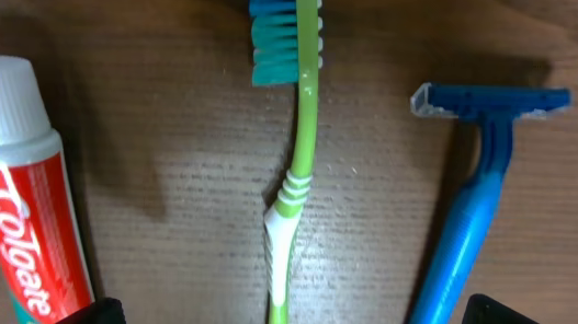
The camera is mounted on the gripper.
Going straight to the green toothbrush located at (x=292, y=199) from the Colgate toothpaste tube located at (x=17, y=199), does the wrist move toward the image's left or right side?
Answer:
Right.
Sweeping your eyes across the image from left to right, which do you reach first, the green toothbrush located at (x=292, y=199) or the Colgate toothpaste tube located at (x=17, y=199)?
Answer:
The Colgate toothpaste tube.
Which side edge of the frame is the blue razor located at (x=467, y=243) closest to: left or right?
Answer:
Right.
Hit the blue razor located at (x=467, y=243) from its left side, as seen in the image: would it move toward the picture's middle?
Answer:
No.
